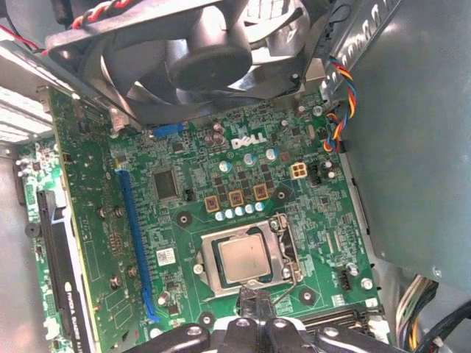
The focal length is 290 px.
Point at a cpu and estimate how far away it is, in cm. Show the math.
Position in the image: (243, 258)
Opposite edges: (222, 264), (265, 253)
Span in the image = √((265 − 222)² + (264 − 253)²) = 44 px
Real span ≈ 3.2 cm
Depth = focal length × real span ÷ span in the image = 290 × 3.2 ÷ 44 = 21.1 cm
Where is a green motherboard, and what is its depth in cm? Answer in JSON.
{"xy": [220, 177], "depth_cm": 22.2}
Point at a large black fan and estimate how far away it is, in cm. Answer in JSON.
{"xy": [198, 55], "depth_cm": 11.2}
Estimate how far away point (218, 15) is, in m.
0.112
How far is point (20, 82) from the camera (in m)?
0.152
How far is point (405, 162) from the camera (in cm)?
15.1
